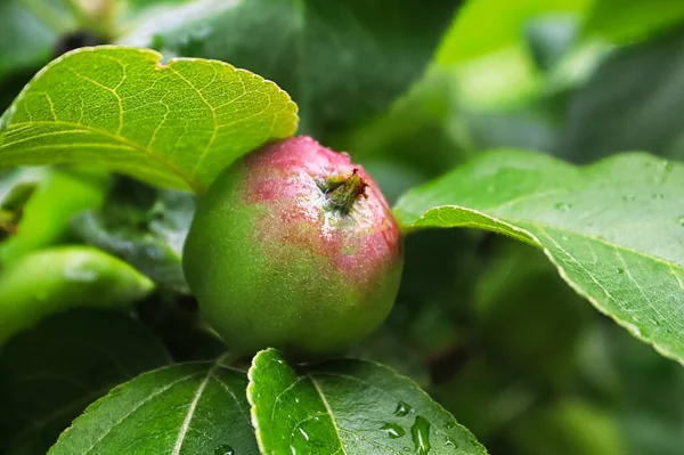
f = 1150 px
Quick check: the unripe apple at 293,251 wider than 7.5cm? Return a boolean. False
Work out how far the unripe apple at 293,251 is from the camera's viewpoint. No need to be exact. Roughly 18cm.
